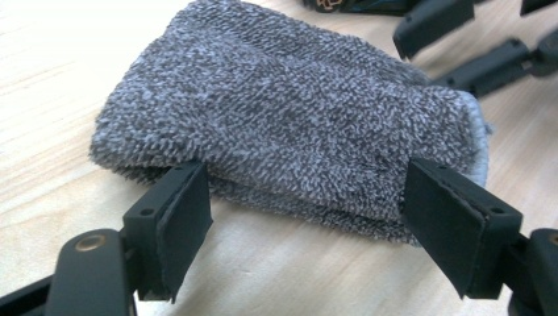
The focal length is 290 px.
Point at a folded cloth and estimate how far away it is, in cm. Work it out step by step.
Location: (290, 119)
Endpoints: (125, 75), (487, 163)
Span in the image = sqrt((487 - 125)^2 + (163 - 75)^2) = 373 px
Physical span: about 13.0 cm
Depth = focal length * physical span / span in the image = 290 * 13.0 / 373 = 10.1 cm
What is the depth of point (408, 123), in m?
0.098
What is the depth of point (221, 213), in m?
0.114
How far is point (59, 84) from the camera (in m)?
0.136
